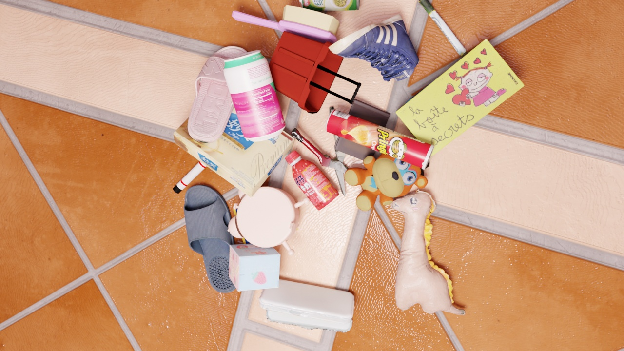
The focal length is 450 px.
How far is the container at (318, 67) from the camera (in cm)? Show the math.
Endpoints: (272, 54), (356, 94)
Actual span ≈ 19.1 cm
Span in pixels = sqrt((356 - 272)^2 + (94 - 54)^2) = 93 px
Depth = focal length * actual span / span in pixels = 450 * 19.1 / 93 = 92.4 cm
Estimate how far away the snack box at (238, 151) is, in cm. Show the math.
Endpoints: (175, 142), (293, 142)
Actual span ≈ 25.4 cm
Span in pixels = 293 - 175 = 118 px
Depth = focal length * actual span / span in pixels = 450 * 25.4 / 118 = 96.9 cm
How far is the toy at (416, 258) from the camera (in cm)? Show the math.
Endpoints: (400, 197), (432, 313)
Actual span ≈ 25.9 cm
Span in pixels = sqrt((432 - 400)^2 + (313 - 197)^2) = 120 px
Depth = focal length * actual span / span in pixels = 450 * 25.9 / 120 = 97.1 cm
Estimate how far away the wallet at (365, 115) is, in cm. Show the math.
Endpoints: (372, 105), (354, 157)
Actual span ≈ 11.8 cm
Span in pixels = sqrt((372 - 354)^2 + (157 - 105)^2) = 55 px
Depth = focal length * actual span / span in pixels = 450 * 11.8 / 55 = 96.5 cm
